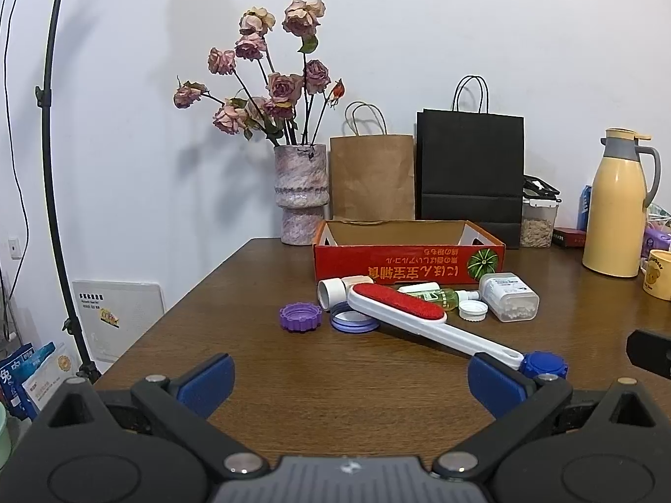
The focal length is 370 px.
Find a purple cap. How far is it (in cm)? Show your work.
Pixel: (298, 318)
Endpoints: (279, 317), (321, 317)
Apparent size = 321 - 279 = 42 px
Physical size ≈ 5.4 cm
Distance from the camera = focal length · physical size / apparent size = 370 · 5.4 / 42 = 47.6 cm
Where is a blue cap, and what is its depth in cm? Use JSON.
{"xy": [538, 362], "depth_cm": 35.0}
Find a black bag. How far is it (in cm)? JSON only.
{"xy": [470, 155], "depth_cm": 80.6}
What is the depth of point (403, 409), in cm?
31.9
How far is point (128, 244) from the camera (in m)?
1.03
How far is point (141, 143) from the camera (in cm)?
93.0
